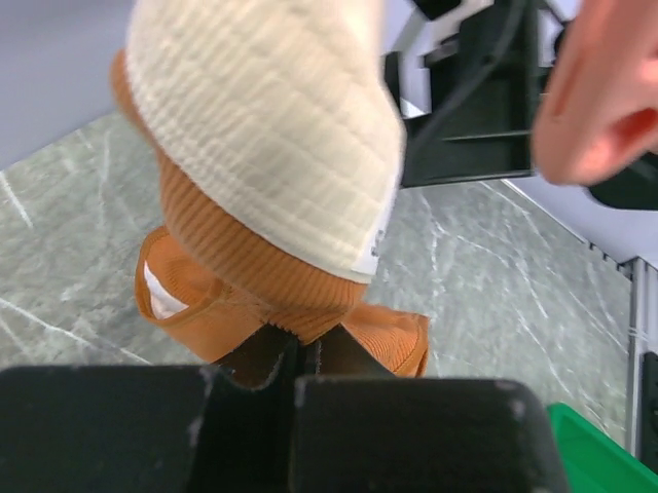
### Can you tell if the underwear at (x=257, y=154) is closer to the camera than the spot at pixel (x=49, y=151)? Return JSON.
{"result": true}

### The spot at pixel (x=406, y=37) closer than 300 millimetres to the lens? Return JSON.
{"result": false}

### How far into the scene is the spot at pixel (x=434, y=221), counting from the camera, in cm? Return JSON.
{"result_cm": 53.9}

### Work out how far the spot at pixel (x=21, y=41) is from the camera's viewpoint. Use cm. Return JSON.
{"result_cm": 30.7}

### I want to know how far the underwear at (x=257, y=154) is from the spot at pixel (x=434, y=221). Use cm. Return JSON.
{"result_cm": 47.9}

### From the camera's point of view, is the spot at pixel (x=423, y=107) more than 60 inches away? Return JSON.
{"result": false}

